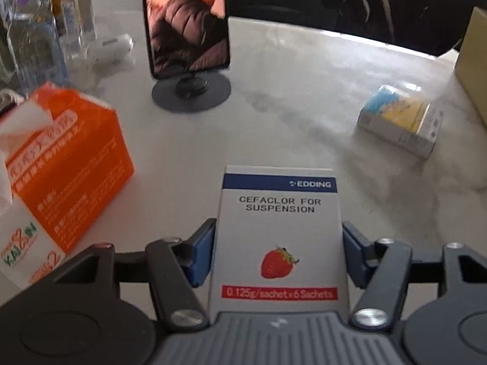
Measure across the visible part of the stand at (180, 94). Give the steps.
Physical span ≈ 8.6 cm
Edges: (152, 98), (231, 87)
Span in the image = sqrt((231 - 152)^2 + (98 - 87)^2) = 80 px
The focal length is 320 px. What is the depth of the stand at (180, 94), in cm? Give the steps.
Depth = focal length * physical span / span in the image = 320 * 8.6 / 80 = 34.4 cm
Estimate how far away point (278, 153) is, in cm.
27.0
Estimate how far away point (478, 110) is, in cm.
36.1
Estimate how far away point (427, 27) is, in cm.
84.9
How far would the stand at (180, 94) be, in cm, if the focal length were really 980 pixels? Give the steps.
Depth = focal length * physical span / span in the image = 980 * 8.6 / 80 = 105.3 cm
